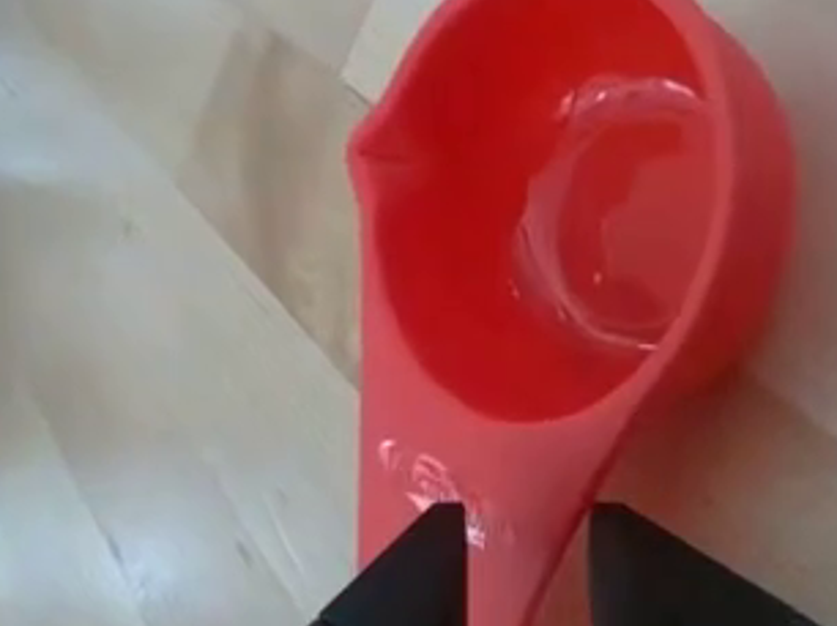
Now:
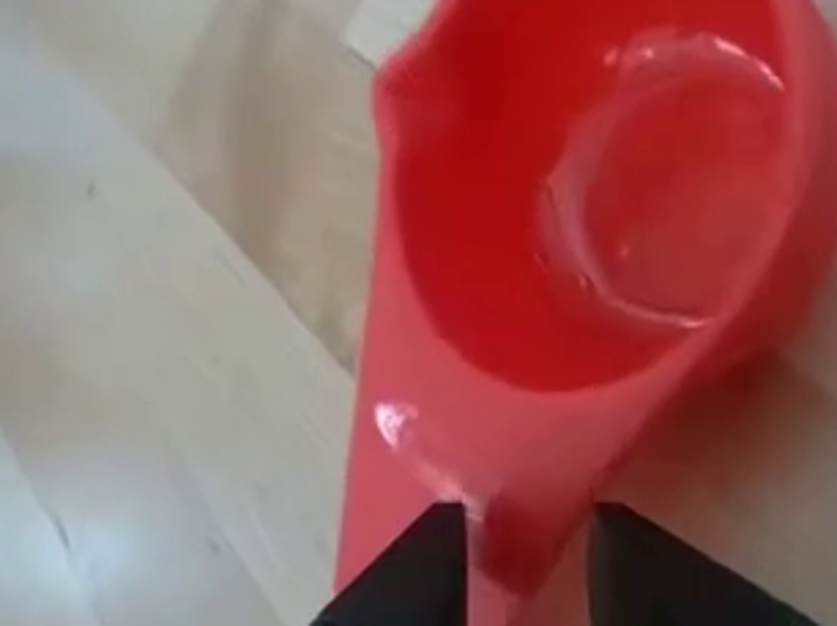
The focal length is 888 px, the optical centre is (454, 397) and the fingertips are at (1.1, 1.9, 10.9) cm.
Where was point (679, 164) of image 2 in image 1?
[640, 195]
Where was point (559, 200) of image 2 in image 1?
[532, 238]
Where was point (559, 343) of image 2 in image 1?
[538, 372]
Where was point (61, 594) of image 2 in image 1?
[116, 604]
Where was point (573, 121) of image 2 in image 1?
[538, 164]
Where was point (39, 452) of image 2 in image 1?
[92, 470]
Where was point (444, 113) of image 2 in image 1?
[415, 168]
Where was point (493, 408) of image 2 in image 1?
[477, 438]
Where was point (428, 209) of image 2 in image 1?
[407, 256]
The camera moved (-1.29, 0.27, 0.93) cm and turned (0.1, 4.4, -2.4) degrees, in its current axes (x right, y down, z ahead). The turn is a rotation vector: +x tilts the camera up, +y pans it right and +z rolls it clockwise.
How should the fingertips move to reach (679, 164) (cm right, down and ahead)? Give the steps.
Match in image 1: (640, 195)
Lens distortion: small
Corrected for the turn = (640, 195) rotated by (-0.1, -4.4, 2.4) degrees = (578, 206)
Disparity in x = 578 - 679 = -101 px
Pixels from centre = 578 - 454 = 124 px
Depth = (focal length × move right - pixels from centre × move ahead) / disparity = (888 × (-1.29) - 124 × 0.93) / (-101) = (-1145.52 - 115.32) / (-101) = -1260.84 / (-101) = 12.5 cm
Right of the camera = (x - centre x) × depth / focal length = (679 - 454) × 12.5 / 888 = 3.2 cm
Down from the camera = (y - centre y) × depth / focal length = (164 - 397) × 12.5 / 888 = -3.3 cm
Offset = (right, down, depth) - fingertips = (3.2, -3.3, 12.5) - (1.1, 1.9, 10.9) = (2.1, -5.2, 1.6) cm
If I closed now, would that point be between the fingertips? no
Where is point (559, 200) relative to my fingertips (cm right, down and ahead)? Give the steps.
Match in image 1: (532, 238)
Lens distortion: small
Corrected for the turn = (532, 238) rotated by (-0.1, -4.4, 2.4) degrees = (470, 242)
Disparity in x = 470 - 559 = -89 px
Pixels from centre = 470 - 454 = 16 px
Depth = (focal length × move right - pixels from centre × move ahead) / disparity = (888 × (-1.29) - 16 × 0.93) / (-89) = (-1145.52 - 14.88) / (-89) = -1160.4 / (-89) = 13.0 cm
Right of the camera = (x - centre x) × depth / focal length = (559 - 454) × 13.0 / 888 = 1.5 cm
Down from the camera = (y - centre y) × depth / focal length = (200 - 397) × 13.0 / 888 = -2.9 cm
Offset = (right, down, depth) - fingertips = (1.5, -2.9, 13.0) - (1.1, 1.9, 10.9) = (0.4, -4.8, 2.1) cm
If I closed now, would that point be between the fingertips? no
